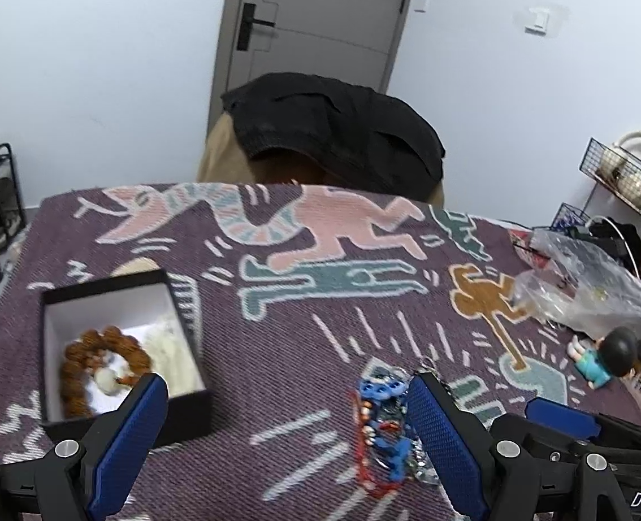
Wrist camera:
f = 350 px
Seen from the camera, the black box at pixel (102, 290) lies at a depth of 22.4 cm.
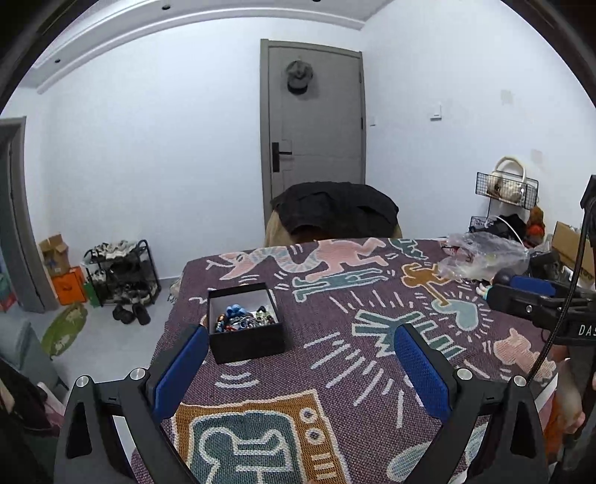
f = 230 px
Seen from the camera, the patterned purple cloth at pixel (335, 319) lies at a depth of 38.8 cm.
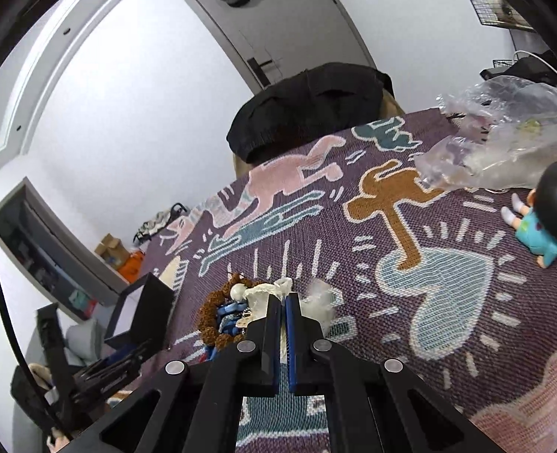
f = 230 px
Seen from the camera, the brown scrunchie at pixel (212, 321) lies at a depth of 20.5 cm.
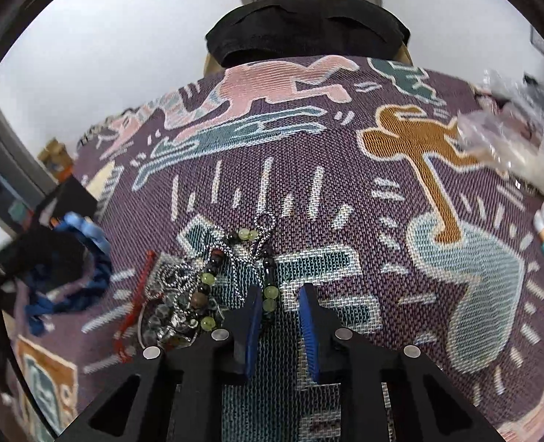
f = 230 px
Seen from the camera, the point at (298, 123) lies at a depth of 22.5 cm.
